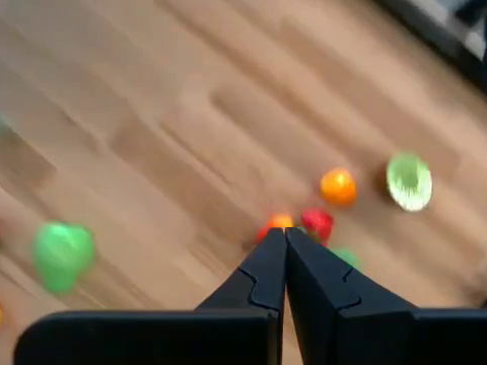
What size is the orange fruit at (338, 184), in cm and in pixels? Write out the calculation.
Physical size ~ 3.3 cm
Edge pixels: (338, 167), (338, 204)
Size in the image = 204 - 167 = 37 px
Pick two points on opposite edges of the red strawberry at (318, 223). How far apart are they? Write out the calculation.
Physical size ~ 2.9 cm
Edge pixels: (303, 213), (330, 232)
Size in the image = sqrt((330 - 303)**2 + (232 - 213)**2) = 33 px
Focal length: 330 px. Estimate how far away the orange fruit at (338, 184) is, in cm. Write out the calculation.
Depth = focal length * physical size / size in the image = 330 * 3.3 / 37 = 29.4 cm
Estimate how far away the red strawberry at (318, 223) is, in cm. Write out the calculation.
Depth = focal length * physical size / size in the image = 330 * 2.9 / 33 = 29.0 cm
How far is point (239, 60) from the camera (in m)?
0.313
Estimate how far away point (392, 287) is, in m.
0.312
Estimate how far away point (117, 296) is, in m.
0.292
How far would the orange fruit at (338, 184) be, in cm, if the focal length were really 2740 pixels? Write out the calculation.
Depth = focal length * physical size / size in the image = 2740 * 3.3 / 37 = 244.4 cm
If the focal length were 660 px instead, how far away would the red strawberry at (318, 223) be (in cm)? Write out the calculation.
Depth = focal length * physical size / size in the image = 660 * 2.9 / 33 = 58.0 cm
